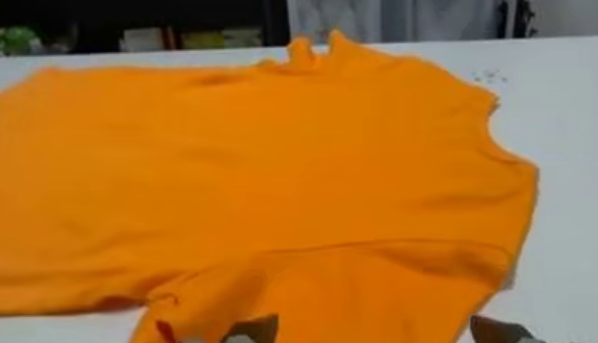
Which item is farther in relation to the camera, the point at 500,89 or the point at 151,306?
the point at 500,89

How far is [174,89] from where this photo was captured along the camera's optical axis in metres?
0.583

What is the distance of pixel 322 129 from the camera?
449 mm

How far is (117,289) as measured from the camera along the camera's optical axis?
275 mm

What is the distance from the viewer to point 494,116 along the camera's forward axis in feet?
1.466

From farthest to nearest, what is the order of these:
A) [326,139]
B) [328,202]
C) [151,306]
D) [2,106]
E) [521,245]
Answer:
[2,106] → [326,139] → [328,202] → [521,245] → [151,306]

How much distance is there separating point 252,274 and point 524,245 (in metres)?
0.157

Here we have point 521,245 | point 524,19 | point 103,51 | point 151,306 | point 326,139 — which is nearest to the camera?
point 151,306

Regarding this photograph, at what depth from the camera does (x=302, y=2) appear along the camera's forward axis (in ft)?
5.350

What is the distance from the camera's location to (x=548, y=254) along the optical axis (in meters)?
0.270

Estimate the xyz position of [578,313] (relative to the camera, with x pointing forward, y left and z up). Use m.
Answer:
(0.229, -0.137, -0.069)

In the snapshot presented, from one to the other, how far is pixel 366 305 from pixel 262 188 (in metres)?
0.146

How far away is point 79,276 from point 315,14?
148.0 centimetres

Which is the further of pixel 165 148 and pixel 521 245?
pixel 165 148

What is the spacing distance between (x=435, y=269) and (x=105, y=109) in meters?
0.406

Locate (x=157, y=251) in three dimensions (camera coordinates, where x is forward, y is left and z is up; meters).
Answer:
(0.308, 0.083, -0.048)

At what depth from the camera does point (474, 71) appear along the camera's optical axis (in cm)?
56.1

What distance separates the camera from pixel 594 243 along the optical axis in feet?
0.899

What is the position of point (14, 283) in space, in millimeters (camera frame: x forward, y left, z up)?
(295, 159, -64)

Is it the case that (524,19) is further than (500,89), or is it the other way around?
(524,19)

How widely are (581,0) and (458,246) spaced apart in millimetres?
1988

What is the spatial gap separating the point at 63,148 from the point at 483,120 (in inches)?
14.52

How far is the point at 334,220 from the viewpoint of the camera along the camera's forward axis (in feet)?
1.053
